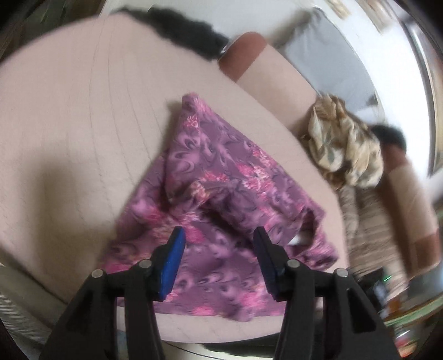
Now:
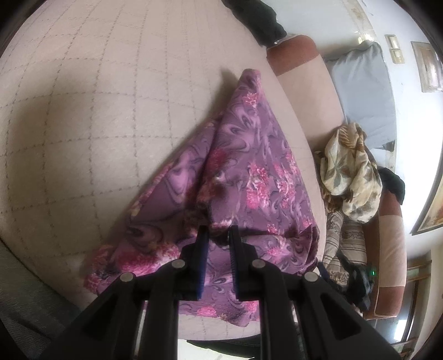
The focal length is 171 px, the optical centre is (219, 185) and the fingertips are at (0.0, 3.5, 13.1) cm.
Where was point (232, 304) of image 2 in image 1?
[225, 301]
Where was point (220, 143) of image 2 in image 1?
[169, 170]
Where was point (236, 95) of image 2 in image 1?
[179, 123]
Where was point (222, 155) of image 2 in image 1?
[171, 180]
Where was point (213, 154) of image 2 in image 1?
[165, 180]
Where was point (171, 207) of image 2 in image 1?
[138, 228]
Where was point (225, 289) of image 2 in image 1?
[213, 288]
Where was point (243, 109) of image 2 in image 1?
[185, 133]
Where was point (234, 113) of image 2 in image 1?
[177, 140]
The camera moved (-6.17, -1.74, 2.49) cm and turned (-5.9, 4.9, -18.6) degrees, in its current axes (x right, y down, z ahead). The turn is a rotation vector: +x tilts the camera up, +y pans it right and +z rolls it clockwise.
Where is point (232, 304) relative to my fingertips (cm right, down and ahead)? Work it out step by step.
Same point in image 1: (225, 301)
Lens distortion: too large to triangulate
Estimated depth ~ 14.8 cm
Right of the camera ~ 1.3 cm
Down from the camera ~ 12.5 cm
Offset = (right, down, depth) - fingertips = (1.3, 12.5, 14.8) - (0.0, 3.5, 13.1) = (1.3, 9.0, 1.7) cm
Is that point where the fingertips would close? no
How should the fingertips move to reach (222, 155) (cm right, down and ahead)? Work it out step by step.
Same point in image 1: (171, 180)
Lens distortion: small
With the camera's turn undone = (171, 180) rotated by (5.9, -4.9, 18.6) degrees = (162, 144)
Parallax in x = 162 - 222 = -60 px
Pixels from centre = 162 - 219 = -57 px
Depth = (focal length * move right - pixels from centre * move ahead) / parallax = (171 * (-6.17) - (-57) * 2.49) / (-60) = (-1055.07 - (-141.93)) / (-60) = -913.14 / (-60) = 15.2 cm
Right of the camera = (x - centre x) * depth / focal length = (222 - 219) * 15.2 / 171 = 0.3 cm
Down from the camera = (y - centre y) * depth / focal length = (155 - 185) * 15.2 / 171 = -2.7 cm
Offset = (right, down, depth) - fingertips = (0.3, -2.7, 15.2) - (0.0, 3.5, 13.1) = (0.3, -6.2, 2.1) cm
Is that point where the fingertips would close? no
